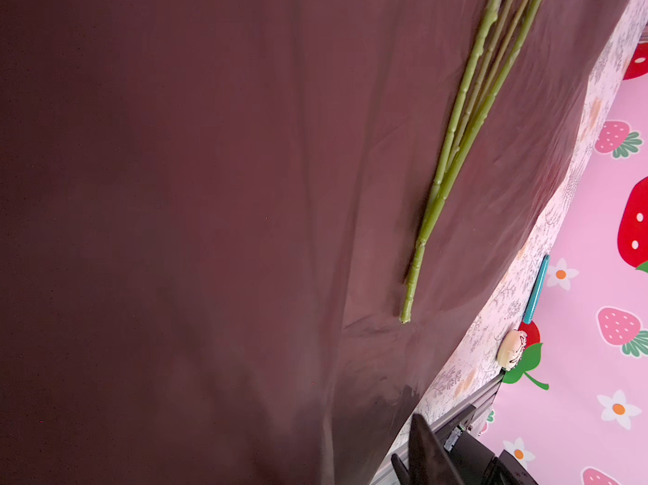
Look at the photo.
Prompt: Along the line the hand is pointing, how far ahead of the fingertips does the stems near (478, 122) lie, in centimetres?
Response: 15.0

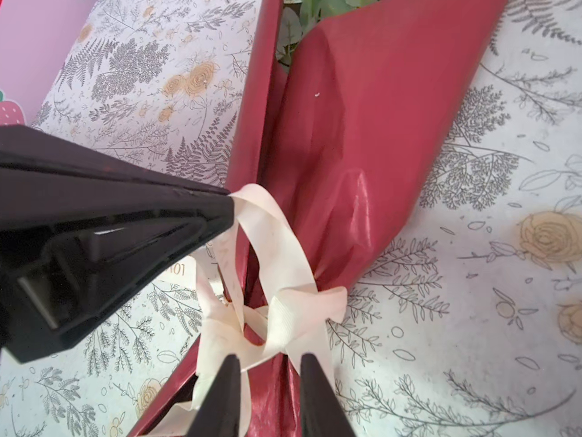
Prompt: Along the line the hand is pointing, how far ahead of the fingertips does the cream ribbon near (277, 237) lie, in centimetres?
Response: 4.7

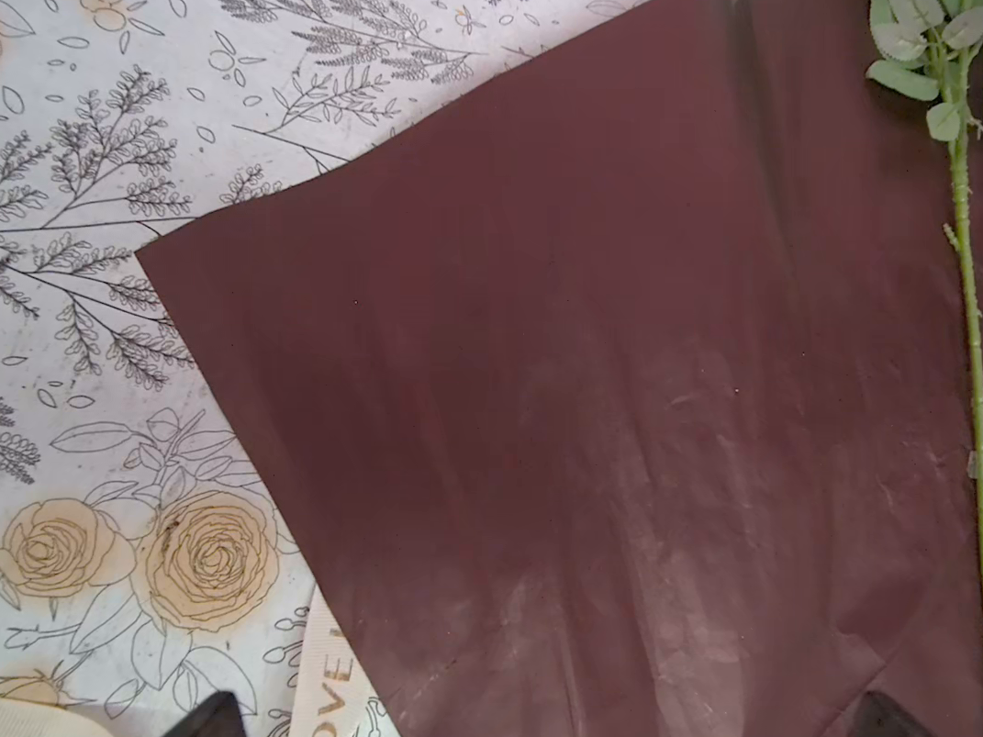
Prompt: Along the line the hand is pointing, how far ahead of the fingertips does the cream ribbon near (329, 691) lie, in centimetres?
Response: 6.8

